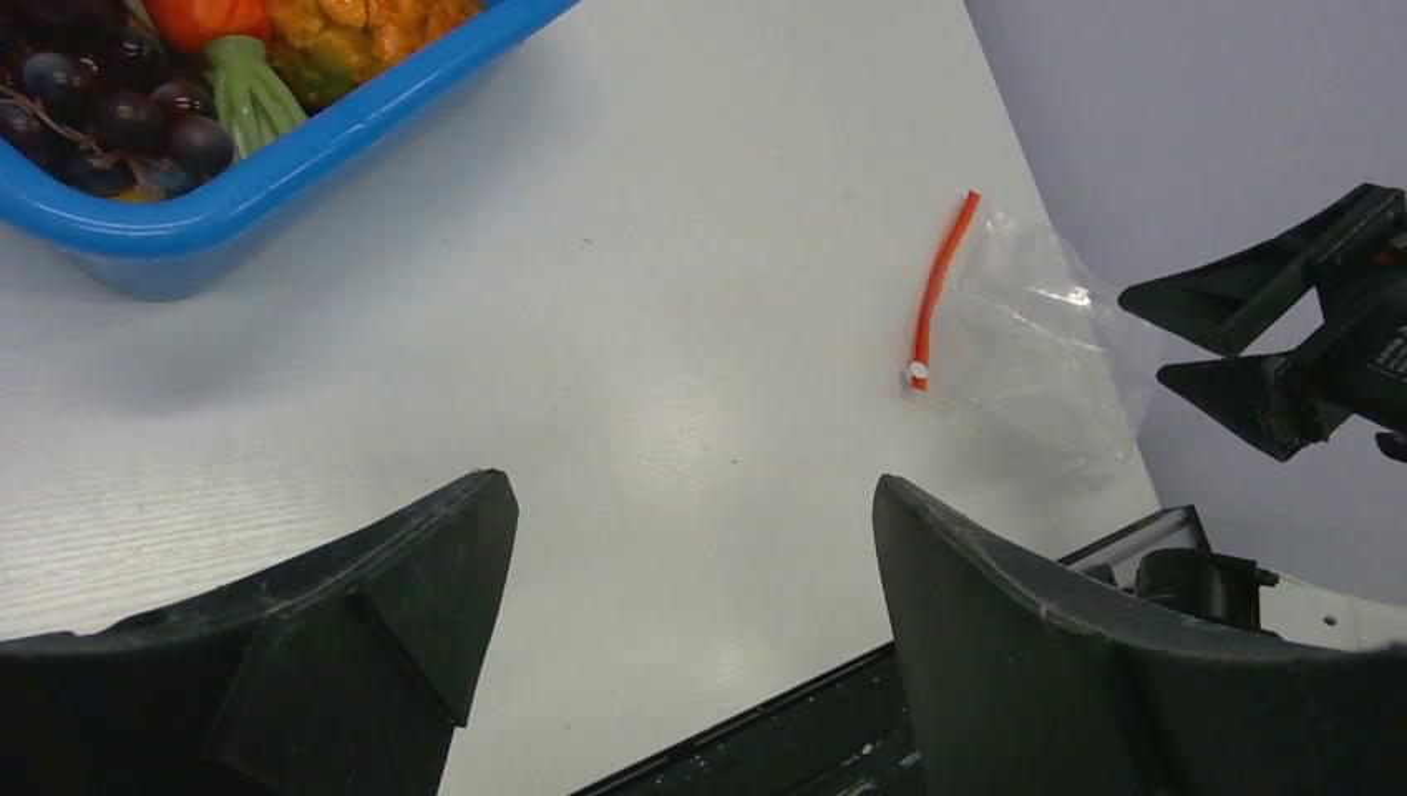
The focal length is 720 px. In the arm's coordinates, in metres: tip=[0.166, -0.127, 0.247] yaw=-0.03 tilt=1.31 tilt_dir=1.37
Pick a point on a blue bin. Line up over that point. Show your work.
Blue bin: pixel (163, 247)
Going straight down, the gripper lands at: (431, 594)
Offset right in the picture ≈ -0.118 m
Offset up in the picture ≈ 0.085 m
Picture right, in the arm's axes = (cos(yaw), sin(yaw)) = (cos(-0.03), sin(-0.03)) = (1.000, -0.030)
Picture up, in the arm's axes = (-sin(yaw), cos(yaw)) = (0.030, 1.000)
Move = offset right · picture right + offset up · picture up = -0.118 · (1.000, -0.030) + 0.085 · (0.030, 1.000) = (-0.115, 0.089) m
New position = tip + move = (0.166, -0.127) + (-0.115, 0.089) = (0.051, -0.038) m
Length of the move = √((-0.115)² + 0.089²) = 0.145 m
Already lined up (within 0.02 m)? 0.145 ≥ 0.02, so no
